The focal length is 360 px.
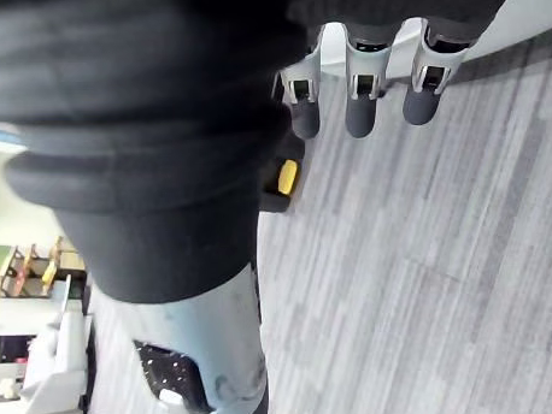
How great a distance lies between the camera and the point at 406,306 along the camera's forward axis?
0.822 meters

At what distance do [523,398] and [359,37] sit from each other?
0.712 meters

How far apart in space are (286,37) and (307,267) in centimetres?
116.3

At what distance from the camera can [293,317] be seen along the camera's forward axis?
1214 mm

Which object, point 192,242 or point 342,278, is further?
point 342,278

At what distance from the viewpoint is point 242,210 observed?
0.201 feet

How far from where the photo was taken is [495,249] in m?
0.663

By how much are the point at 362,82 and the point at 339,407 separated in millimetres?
1008

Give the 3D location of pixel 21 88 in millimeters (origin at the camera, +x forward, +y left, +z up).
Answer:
(50, 33, 15)

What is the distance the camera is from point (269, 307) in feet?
4.484

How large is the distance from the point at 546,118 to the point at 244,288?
0.766 m

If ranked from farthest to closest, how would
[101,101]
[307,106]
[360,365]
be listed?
[360,365], [307,106], [101,101]

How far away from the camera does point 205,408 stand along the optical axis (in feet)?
0.223

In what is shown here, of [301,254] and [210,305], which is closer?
[210,305]

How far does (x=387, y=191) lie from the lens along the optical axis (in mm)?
938

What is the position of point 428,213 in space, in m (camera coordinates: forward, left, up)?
(0.814, -0.352, -0.014)

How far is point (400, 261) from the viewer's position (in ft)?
2.820

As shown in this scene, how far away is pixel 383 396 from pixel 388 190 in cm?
50.2

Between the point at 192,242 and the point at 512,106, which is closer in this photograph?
the point at 192,242

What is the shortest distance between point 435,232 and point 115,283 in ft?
2.703

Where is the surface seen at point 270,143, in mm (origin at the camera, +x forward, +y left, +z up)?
(60, 1, 10)

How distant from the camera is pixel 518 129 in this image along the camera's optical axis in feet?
2.178

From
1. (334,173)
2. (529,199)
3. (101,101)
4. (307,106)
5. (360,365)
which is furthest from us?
(334,173)
